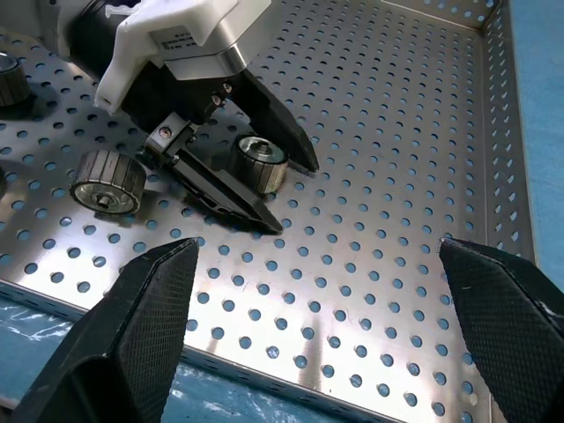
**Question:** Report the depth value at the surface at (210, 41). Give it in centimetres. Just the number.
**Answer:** 12.5

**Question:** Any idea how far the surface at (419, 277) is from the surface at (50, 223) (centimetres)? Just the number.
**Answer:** 21.7

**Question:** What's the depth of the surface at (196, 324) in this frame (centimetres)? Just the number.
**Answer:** 17.5

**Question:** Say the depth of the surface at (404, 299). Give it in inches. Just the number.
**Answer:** 8.0

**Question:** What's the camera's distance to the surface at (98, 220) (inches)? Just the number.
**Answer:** 7.7

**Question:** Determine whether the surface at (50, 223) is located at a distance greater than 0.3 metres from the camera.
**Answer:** no

